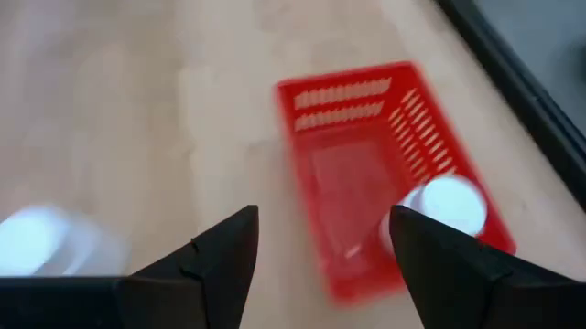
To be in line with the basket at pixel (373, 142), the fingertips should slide 2.3 inches right.
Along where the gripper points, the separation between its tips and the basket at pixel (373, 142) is 6.0 inches.
